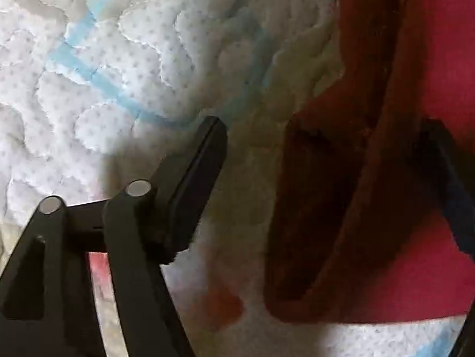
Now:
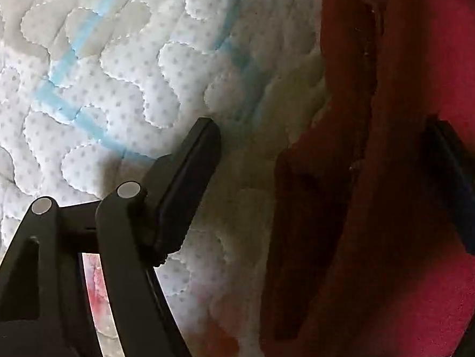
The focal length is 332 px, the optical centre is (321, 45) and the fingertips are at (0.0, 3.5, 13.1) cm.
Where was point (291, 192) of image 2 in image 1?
[299, 152]
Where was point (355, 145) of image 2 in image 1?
[364, 113]
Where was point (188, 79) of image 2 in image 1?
[202, 44]
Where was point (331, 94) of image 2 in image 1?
[345, 64]
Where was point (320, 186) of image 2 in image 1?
[330, 145]
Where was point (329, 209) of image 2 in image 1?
[339, 167]
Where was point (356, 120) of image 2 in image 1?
[366, 89]
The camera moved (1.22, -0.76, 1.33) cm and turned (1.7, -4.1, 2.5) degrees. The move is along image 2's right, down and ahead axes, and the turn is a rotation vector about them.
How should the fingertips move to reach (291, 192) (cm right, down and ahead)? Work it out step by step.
Match in image 1: (299, 152)
Lens distortion: significant, but it mostly cancels in the depth
Without the rotation = (299, 152) rotated by (-1.7, 4.1, -2.5) degrees = (328, 163)
Disparity in x = 328 - 291 = 37 px
Pixels from centre = 328 - 321 = 7 px
Depth = (focal length * move right - pixels from centre * move ahead) / disparity = (332 * 1.22 - 7 * 1.33) / 37 = (405.04 - 9.31) / 37 = 395.73 / 37 = 10.7 cm
Right of the camera ~ -1.0 cm
Down from the camera ~ 5.1 cm
Offset = (right, down, depth) - fingertips = (-1.0, 5.1, 10.7) - (0.0, 3.5, 13.1) = (-1.0, 1.6, -2.4) cm
Between the fingers? maybe
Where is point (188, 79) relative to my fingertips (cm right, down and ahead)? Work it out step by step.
Match in image 1: (202, 44)
Lens distortion: too large to triangulate
Estimated depth ~ 12.0 cm
Right of the camera ~ -5.1 cm
Down from the camera ~ 1.3 cm
Offset = (right, down, depth) - fingertips = (-5.1, 1.3, 12.0) - (0.0, 3.5, 13.1) = (-5.1, -2.2, -1.1) cm
Between the fingers? no
